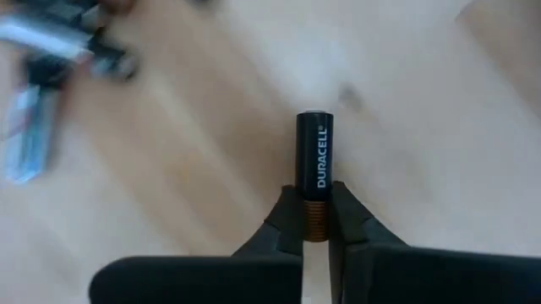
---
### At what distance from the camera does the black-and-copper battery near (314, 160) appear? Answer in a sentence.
From the lens, the black-and-copper battery near (314, 160) is about 0.096 meters away.

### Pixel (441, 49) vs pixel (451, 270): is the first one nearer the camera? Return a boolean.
false

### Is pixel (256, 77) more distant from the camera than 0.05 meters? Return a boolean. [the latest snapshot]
true

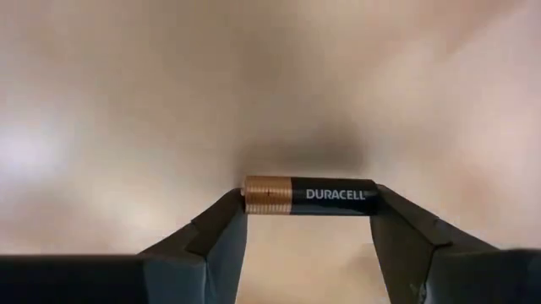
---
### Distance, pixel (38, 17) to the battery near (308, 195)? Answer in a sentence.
The vector from pixel (38, 17) to the battery near (308, 195) has a length of 0.086 meters.

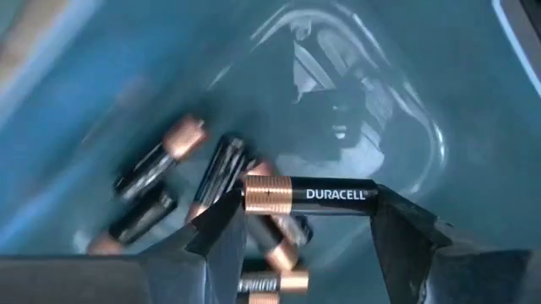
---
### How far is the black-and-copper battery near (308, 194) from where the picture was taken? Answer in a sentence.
The black-and-copper battery near (308, 194) sits 0.090 meters from the camera.

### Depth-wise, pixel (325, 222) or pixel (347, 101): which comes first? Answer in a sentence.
Between pixel (325, 222) and pixel (347, 101), the one closer to the camera is pixel (347, 101).

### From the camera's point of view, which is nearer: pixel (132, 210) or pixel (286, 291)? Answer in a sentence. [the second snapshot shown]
Measured from the camera, the closer of pixel (132, 210) and pixel (286, 291) is pixel (132, 210).

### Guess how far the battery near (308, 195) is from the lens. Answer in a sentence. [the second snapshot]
The distance between the lens and the battery near (308, 195) is 0.090 meters.

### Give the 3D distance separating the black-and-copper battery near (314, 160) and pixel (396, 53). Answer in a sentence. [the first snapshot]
The direct distance between the black-and-copper battery near (314, 160) and pixel (396, 53) works out to 0.057 meters.

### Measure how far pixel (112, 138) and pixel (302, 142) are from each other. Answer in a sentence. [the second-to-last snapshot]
The actual distance between pixel (112, 138) and pixel (302, 142) is close to 0.064 meters.

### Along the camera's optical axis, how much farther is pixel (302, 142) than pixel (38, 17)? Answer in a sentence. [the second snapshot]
Relative to pixel (38, 17), pixel (302, 142) is further back by 0.035 meters.

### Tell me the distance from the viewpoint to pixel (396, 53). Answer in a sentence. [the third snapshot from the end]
Pixel (396, 53) has a depth from the camera of 0.110 meters.

